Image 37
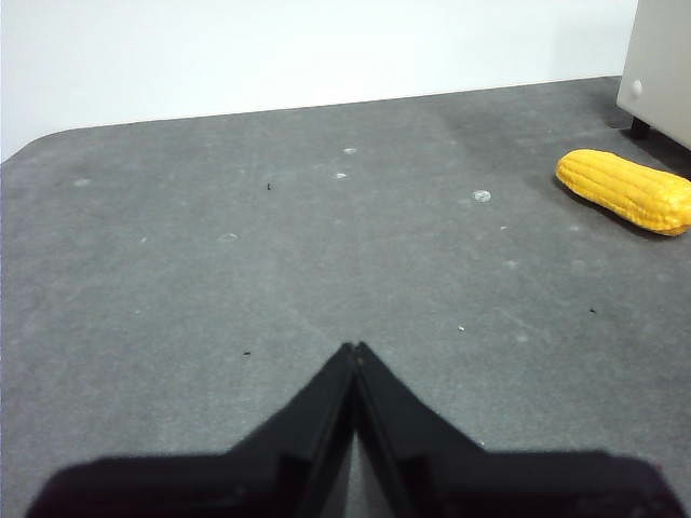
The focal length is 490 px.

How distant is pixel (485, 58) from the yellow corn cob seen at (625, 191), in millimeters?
~420 mm
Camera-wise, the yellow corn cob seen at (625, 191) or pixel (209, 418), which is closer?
Pixel (209, 418)
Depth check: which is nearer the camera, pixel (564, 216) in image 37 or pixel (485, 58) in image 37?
Pixel (564, 216) in image 37
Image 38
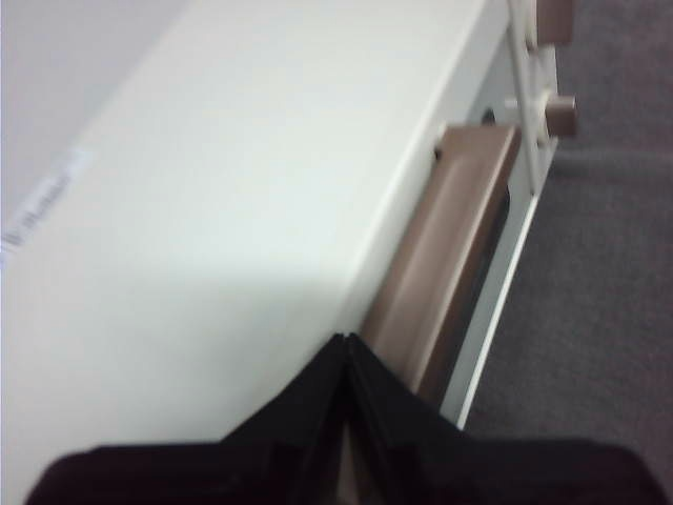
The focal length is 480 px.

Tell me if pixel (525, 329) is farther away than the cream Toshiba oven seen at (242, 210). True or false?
True
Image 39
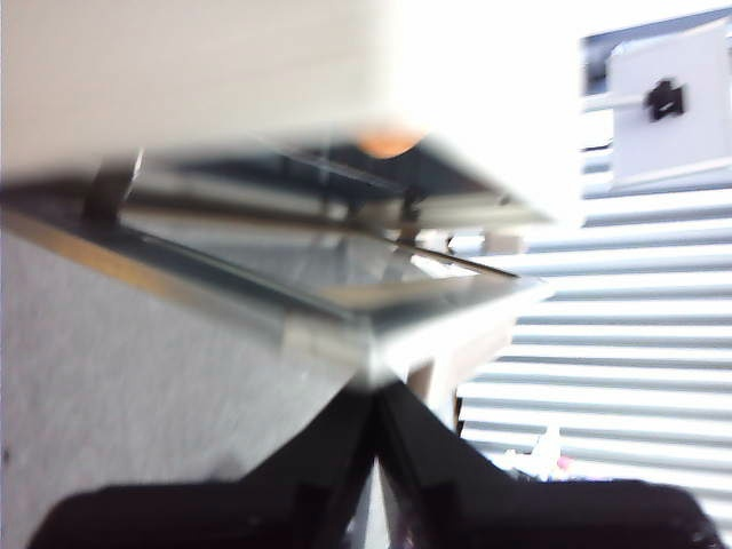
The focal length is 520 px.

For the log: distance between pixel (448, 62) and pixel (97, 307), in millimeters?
~215 mm
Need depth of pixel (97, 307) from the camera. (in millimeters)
~251 mm
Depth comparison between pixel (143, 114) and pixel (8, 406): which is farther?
Pixel (8, 406)
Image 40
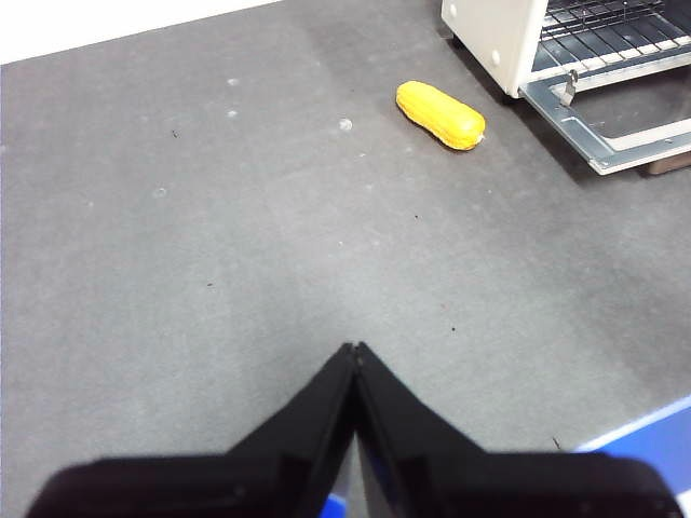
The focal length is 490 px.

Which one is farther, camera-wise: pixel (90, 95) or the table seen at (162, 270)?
Pixel (90, 95)
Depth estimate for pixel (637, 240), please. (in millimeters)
~469 mm
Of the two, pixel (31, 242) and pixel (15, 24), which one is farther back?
Pixel (15, 24)
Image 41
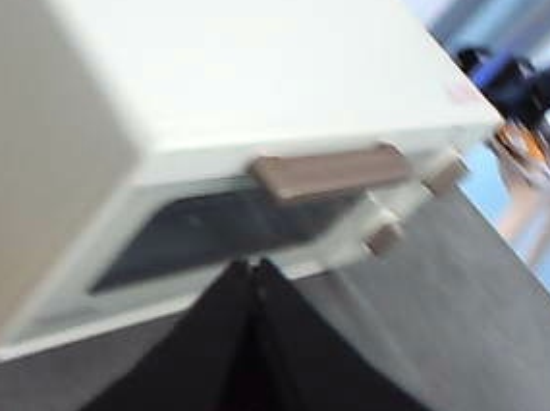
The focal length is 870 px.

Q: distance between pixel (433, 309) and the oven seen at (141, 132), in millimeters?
~483 mm
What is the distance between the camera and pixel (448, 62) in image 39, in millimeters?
~107 mm
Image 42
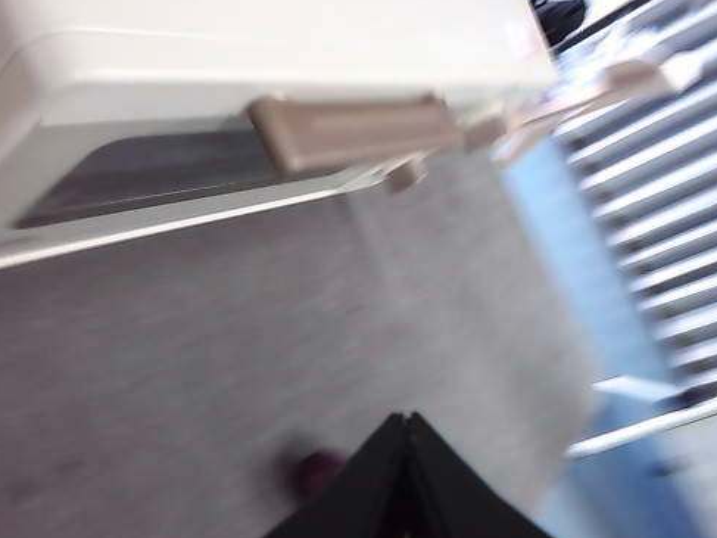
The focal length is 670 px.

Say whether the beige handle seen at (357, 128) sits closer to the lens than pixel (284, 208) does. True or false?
True
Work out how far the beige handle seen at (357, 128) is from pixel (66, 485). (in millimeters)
~218 mm
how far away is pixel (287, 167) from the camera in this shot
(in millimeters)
~240 mm
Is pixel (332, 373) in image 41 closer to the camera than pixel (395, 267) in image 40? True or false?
True
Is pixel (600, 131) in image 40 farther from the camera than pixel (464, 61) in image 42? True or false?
True
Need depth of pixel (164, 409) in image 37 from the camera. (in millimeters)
~266 mm
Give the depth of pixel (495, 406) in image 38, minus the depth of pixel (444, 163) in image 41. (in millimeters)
-345 mm
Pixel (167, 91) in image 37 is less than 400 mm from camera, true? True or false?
False
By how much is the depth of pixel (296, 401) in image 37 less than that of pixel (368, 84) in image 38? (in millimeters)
84 mm
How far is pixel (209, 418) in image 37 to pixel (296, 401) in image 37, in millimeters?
~184 mm
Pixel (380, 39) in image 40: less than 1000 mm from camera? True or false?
True
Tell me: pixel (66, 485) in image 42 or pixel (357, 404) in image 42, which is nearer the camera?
Pixel (66, 485) in image 42
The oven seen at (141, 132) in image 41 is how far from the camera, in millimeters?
~385 mm
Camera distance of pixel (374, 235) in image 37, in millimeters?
~406 mm
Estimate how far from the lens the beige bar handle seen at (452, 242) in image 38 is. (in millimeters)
~153 mm
